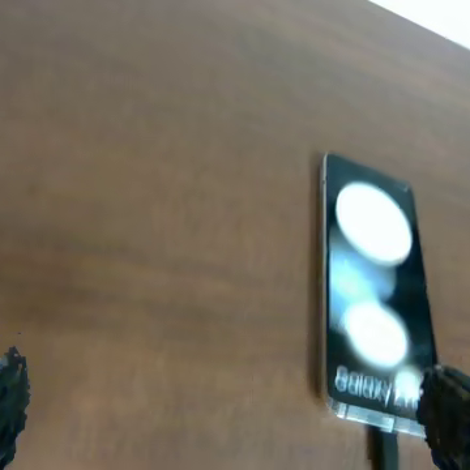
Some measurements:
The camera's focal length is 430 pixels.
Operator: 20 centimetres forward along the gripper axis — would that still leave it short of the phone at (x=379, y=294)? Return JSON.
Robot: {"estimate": false}
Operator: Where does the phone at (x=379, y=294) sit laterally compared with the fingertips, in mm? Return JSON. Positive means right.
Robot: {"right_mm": 83}
